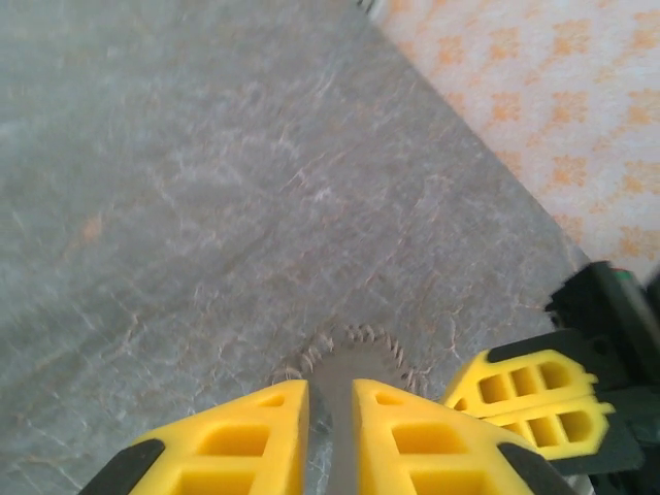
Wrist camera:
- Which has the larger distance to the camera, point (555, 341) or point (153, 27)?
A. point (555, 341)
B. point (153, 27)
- B.
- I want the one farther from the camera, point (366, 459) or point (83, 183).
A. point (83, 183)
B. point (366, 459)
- A.
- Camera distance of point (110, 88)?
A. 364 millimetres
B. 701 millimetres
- A.
